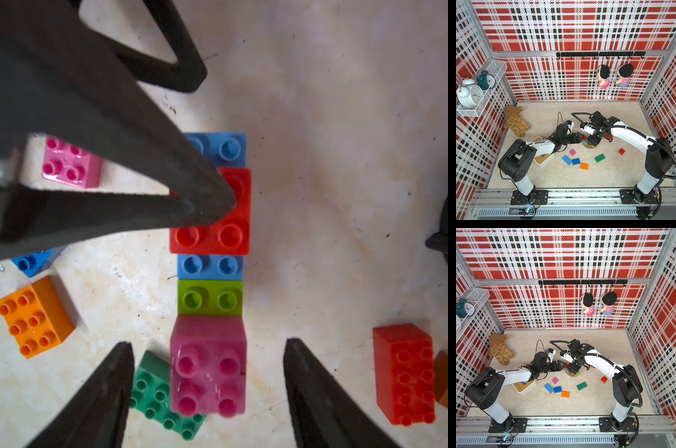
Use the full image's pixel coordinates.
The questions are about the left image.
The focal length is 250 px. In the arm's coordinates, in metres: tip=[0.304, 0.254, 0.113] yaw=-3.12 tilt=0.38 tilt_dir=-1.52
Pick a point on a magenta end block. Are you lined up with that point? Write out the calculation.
Magenta end block: pixel (209, 369)
Where the gripper would land: (205, 359)
Gap right in the image: about 0.002 m
Gap up in the image: about -0.004 m
Image right, in the arm's axes = (cos(yaw), sin(yaw)) = (cos(-3.12), sin(-3.12)) = (-1.000, -0.022)
Image up, in the arm's axes = (-sin(yaw), cos(yaw)) = (0.022, -1.000)
Move = gap right * image right + gap up * image up = 0.002 * (-1.000, -0.022) + (-0.004) * (0.022, -1.000) = (-0.002, 0.004) m
Target = tip + move = (0.304, 0.254) + (-0.002, 0.004) = (0.302, 0.258) m
Distance to move = sqrt((-0.002)^2 + 0.004^2) = 0.004 m
Lined up (within 0.02 m)? 0.004 < 0.02, so yes
